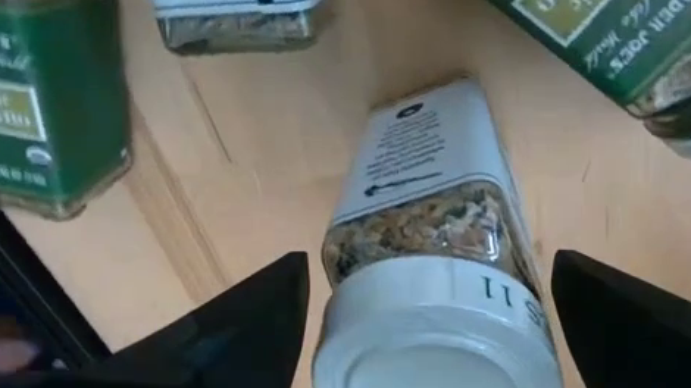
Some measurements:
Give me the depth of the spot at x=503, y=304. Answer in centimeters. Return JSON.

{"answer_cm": 7.6}

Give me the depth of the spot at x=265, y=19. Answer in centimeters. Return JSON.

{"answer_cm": 12.3}

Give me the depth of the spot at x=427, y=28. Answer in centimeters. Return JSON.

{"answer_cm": 15.6}

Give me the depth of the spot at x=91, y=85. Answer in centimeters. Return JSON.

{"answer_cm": 16.0}

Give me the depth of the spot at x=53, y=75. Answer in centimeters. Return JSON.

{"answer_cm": 14.5}

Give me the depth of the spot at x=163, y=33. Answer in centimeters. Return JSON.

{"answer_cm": 13.2}

